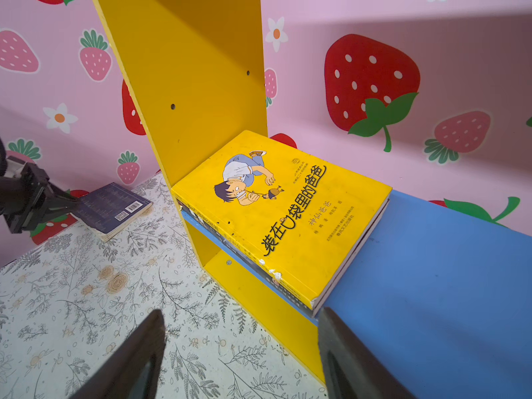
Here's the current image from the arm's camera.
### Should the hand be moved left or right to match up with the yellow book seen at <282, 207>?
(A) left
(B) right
(B)

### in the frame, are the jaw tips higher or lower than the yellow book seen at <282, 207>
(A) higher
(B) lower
(B)

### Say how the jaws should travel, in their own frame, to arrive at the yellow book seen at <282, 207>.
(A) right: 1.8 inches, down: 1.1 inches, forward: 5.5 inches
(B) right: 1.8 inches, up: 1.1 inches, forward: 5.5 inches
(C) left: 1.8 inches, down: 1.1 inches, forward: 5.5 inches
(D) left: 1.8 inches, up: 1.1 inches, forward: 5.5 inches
(A)

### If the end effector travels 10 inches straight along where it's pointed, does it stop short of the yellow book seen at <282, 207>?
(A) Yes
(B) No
(B)

